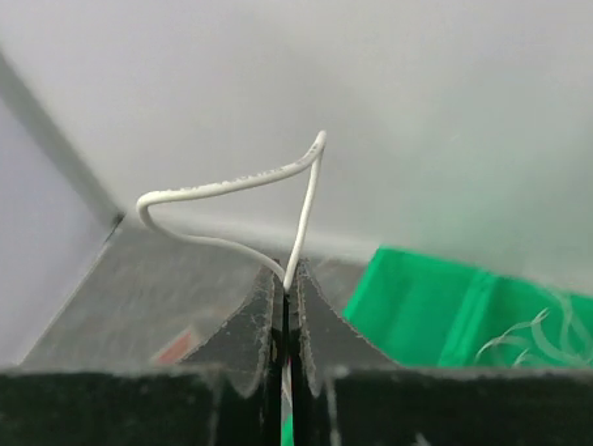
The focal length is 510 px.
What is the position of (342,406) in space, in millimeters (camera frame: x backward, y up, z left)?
(-35, -12, -3)

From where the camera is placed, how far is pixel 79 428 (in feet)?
0.106

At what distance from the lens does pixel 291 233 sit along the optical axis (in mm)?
751

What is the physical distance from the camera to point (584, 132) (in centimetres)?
44.7

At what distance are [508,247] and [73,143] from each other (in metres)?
0.659

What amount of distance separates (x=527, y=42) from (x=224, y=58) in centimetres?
30.1

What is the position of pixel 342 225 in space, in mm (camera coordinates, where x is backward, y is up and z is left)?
(-693, -3, -63)

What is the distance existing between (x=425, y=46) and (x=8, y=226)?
0.654 meters

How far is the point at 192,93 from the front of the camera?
60.9cm

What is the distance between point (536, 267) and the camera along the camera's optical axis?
23.81 inches

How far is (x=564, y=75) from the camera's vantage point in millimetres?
415

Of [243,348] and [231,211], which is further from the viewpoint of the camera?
[231,211]

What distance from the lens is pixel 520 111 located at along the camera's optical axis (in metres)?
0.457

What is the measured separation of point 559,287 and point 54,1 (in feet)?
2.240

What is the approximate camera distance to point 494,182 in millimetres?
532

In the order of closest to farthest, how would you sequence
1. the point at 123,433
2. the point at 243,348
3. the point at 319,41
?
the point at 123,433 → the point at 243,348 → the point at 319,41

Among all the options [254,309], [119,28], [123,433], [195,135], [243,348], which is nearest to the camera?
[123,433]

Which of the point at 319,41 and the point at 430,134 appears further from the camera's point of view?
the point at 430,134

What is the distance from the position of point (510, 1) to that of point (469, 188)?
0.696 ft

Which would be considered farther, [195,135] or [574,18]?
[195,135]

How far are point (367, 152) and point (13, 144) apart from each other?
53.6 centimetres

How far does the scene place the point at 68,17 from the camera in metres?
0.593

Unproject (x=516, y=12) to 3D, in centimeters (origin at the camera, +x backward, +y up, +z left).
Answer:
(-39.3, 16.4, -17.2)
